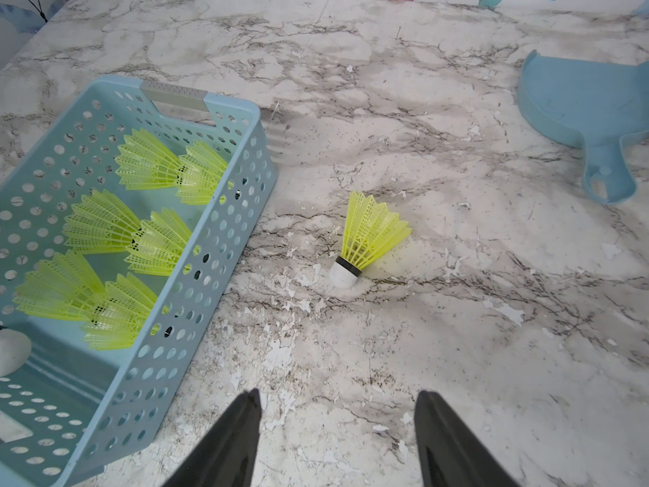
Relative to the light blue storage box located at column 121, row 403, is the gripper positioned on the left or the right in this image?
right

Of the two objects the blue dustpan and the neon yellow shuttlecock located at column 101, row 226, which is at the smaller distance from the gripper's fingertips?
the neon yellow shuttlecock

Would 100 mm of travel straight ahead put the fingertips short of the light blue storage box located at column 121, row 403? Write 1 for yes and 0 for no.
0

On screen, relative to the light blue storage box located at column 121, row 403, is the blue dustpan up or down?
up

